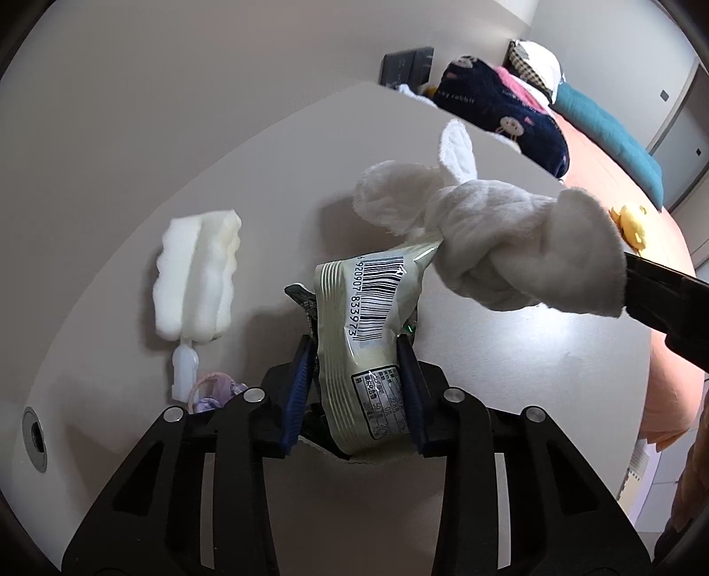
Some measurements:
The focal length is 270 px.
[request] i need the depth for the tabletop at (510,377)
Options: 15 cm | 8 cm
[reply] 15 cm
[request] i need the depth for pixel (534,148)
Options: 36 cm | 18 cm | 26 cm
[reply] 36 cm
[request] i need the depth for pixel (293,198)
Options: 7 cm | 33 cm | 20 cm | 12 cm
[reply] 20 cm
[request] i need the depth for pixel (229,411)
Options: 17 cm | 27 cm | 11 cm | 7 cm
[reply] 7 cm
[request] i need the depth for pixel (326,317)
Options: 10 cm | 6 cm
[reply] 10 cm
[request] i need the depth for pixel (344,196)
Options: 20 cm | 11 cm | 37 cm
[reply] 20 cm
[request] distance from camera to pixel (333,497)?
Options: 19 cm | 11 cm
[reply] 11 cm
